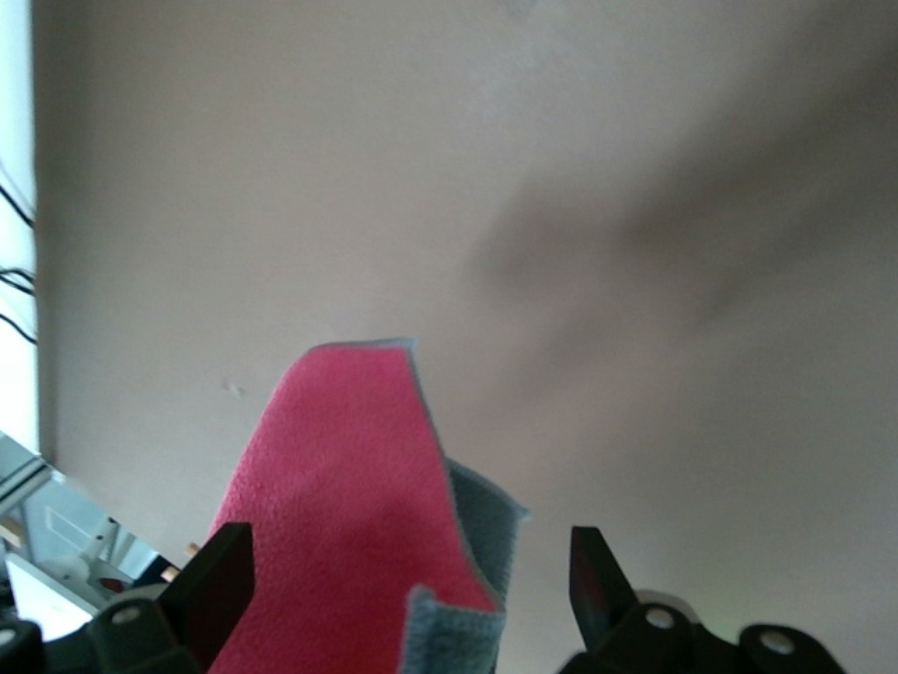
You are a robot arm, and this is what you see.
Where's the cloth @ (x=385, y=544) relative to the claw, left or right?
Left
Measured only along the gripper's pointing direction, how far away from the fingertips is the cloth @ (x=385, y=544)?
About 14 mm
